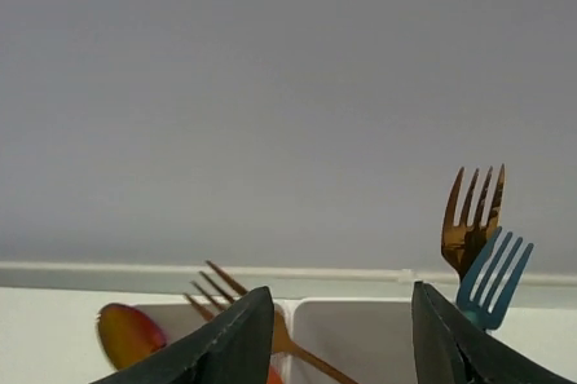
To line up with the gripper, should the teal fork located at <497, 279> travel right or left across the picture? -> left
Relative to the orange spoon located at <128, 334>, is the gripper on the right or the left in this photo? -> right
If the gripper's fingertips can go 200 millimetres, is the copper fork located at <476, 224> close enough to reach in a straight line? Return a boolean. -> true
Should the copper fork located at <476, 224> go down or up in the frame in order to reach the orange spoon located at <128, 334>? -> down
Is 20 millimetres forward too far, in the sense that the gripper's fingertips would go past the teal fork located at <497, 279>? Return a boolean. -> false
